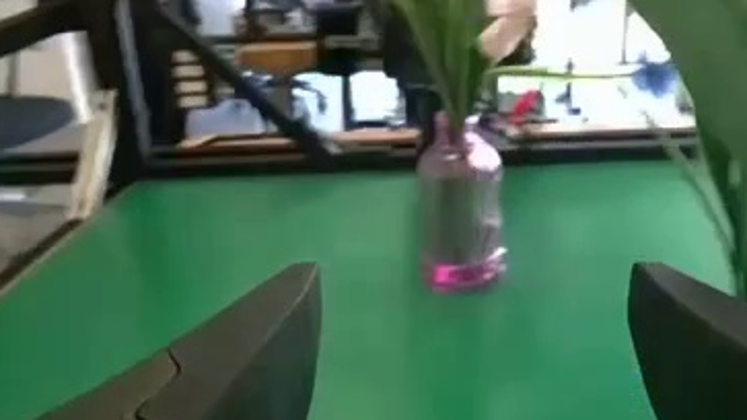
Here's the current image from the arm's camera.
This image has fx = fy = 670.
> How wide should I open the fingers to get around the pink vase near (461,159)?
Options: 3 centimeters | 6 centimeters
6 centimeters
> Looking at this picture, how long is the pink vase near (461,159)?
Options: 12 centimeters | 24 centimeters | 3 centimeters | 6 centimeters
12 centimeters
